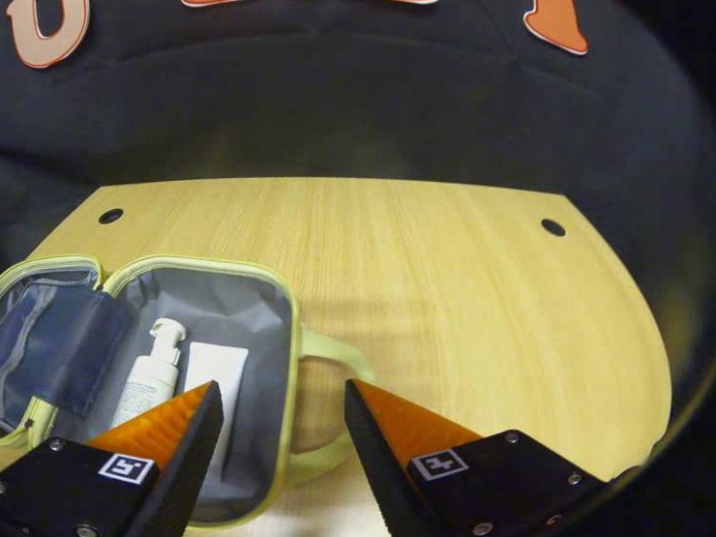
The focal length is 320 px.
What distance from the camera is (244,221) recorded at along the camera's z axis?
0.46 m

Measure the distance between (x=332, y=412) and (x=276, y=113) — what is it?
1.503 feet

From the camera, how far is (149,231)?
0.42m

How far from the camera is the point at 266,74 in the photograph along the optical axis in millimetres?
349

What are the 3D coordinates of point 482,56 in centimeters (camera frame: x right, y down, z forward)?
(21.7, -34.2, 33.4)

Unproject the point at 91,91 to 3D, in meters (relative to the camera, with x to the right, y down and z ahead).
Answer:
(-0.419, -0.344, 0.288)

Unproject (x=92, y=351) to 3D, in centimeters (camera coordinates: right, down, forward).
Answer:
(-24.1, 9.7, 20.2)

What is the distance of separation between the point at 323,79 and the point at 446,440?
471mm

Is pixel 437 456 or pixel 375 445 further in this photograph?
pixel 375 445

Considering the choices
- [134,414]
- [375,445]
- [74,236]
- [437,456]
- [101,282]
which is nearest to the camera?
[437,456]

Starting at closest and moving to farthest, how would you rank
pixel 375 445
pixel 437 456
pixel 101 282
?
pixel 437 456
pixel 375 445
pixel 101 282

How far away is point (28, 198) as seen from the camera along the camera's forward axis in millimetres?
396

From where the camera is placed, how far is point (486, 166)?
0.52 m

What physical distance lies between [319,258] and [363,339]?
14.4cm

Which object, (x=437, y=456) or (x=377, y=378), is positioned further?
(x=377, y=378)

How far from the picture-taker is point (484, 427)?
10.19 inches

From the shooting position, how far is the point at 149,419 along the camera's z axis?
0.09 metres

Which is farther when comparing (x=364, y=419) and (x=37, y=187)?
(x=37, y=187)

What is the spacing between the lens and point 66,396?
154 millimetres

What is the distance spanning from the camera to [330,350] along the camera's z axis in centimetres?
26.8

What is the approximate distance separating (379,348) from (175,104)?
1.620 feet

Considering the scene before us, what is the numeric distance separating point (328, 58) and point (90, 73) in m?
0.40

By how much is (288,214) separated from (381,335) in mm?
268
